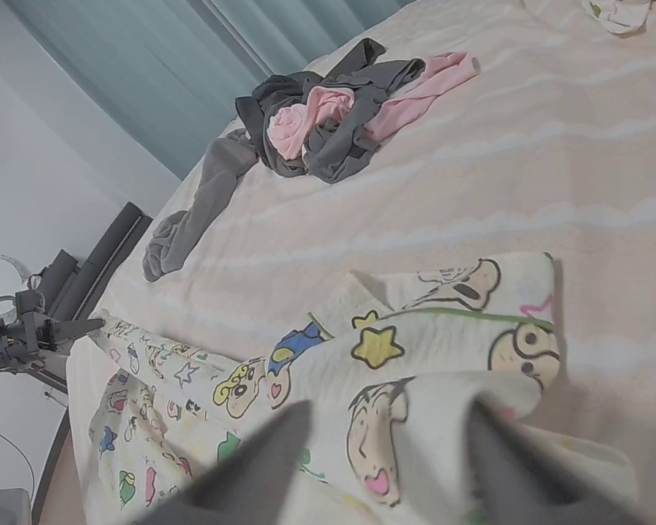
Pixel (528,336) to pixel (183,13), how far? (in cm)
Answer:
199.9 cm
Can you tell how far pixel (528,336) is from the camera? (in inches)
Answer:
4.5 in
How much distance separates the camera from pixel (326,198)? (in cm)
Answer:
33.3 cm
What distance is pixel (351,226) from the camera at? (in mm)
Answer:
272 mm
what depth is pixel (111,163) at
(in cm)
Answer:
231.4 cm
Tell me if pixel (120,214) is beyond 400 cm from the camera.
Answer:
no
